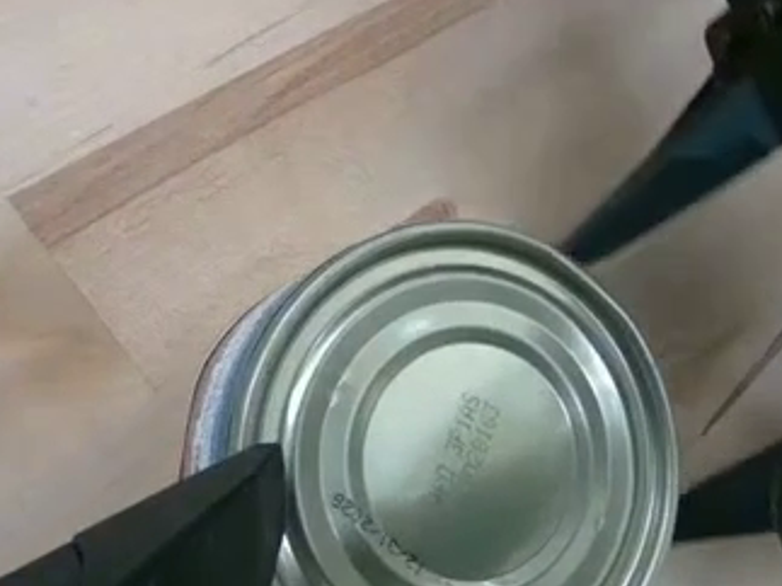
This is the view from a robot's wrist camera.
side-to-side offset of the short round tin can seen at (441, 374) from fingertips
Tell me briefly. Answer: 0.5 inches to the left, roughly.
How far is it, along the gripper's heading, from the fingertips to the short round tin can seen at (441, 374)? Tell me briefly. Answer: Approximately 0.8 inches.
